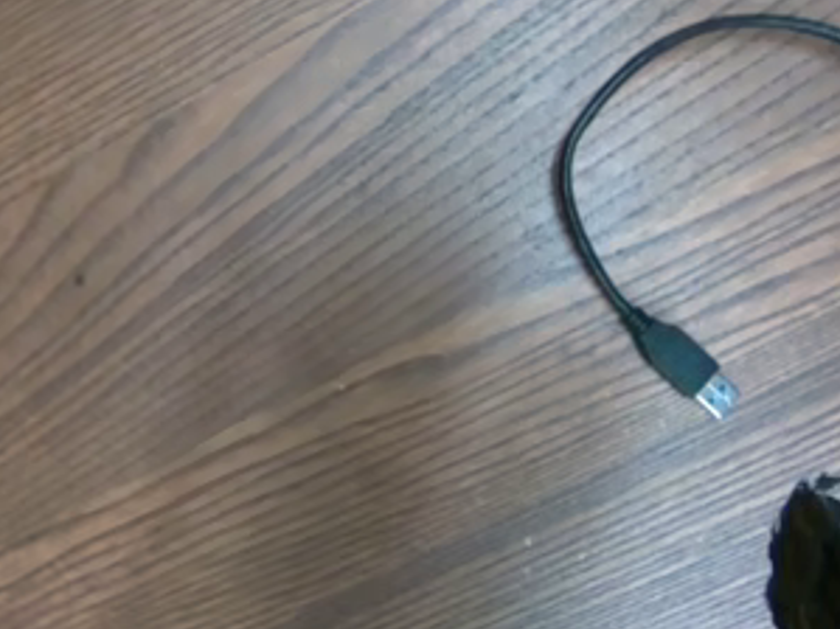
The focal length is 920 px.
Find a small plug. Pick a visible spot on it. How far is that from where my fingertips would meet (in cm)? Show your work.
Where the fingertips would meet: at (333, 533), depth ≈ 9.5 cm
Small plug: at (667, 346), depth ≈ 32.6 cm
Forward = object depth - fingertip depth = 32.6 - 9.5 = 23.1 cm
Right of the fingertips ≈ 11.7 cm
Down from the fingertips ≈ 1.5 cm
Total distance = sqrt(forward^2 + right^2 + down^2) = sqrt(23.1^2 + 11.7^2 + 1.5^2) = 25.9 cm
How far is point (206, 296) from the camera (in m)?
0.353
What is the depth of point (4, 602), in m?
0.360
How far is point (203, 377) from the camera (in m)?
0.352
